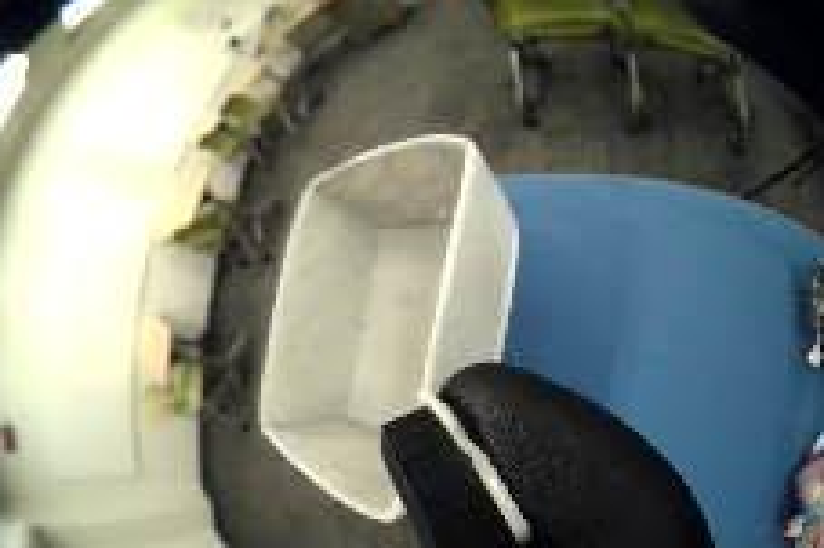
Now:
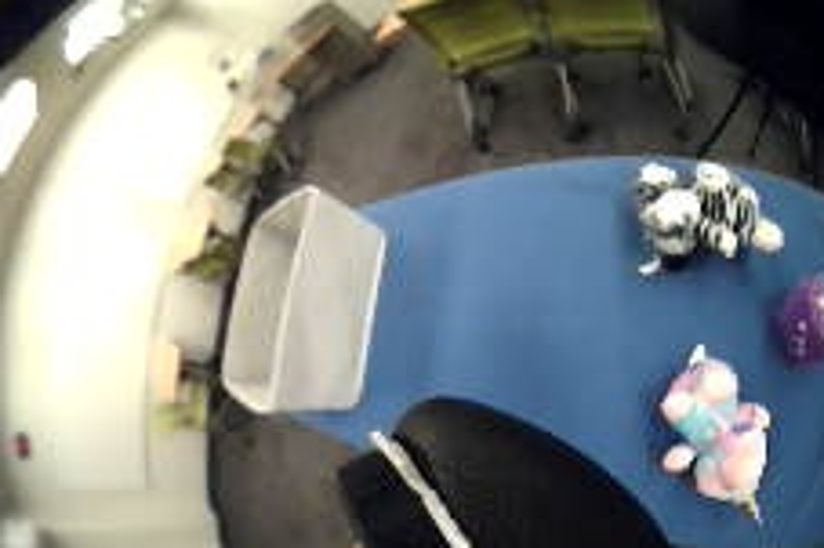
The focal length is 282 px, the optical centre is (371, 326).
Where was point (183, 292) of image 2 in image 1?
[172, 263]
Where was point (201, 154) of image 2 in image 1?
[197, 114]
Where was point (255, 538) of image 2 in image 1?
[256, 529]
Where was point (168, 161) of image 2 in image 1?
[160, 119]
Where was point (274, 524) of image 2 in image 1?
[276, 517]
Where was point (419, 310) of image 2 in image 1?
[582, 359]
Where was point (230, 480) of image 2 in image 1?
[226, 467]
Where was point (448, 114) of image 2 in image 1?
[488, 83]
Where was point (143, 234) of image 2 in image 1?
[130, 199]
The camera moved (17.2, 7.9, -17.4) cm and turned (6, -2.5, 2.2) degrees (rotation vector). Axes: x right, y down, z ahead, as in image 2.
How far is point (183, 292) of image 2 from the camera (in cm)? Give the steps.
In image 1: (172, 263)
Lens distortion: too large to triangulate
Depth ≈ 241.4 cm
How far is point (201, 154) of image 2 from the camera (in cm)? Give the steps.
In image 1: (197, 114)
Lens distortion: too large to triangulate
Depth ≈ 247.2 cm
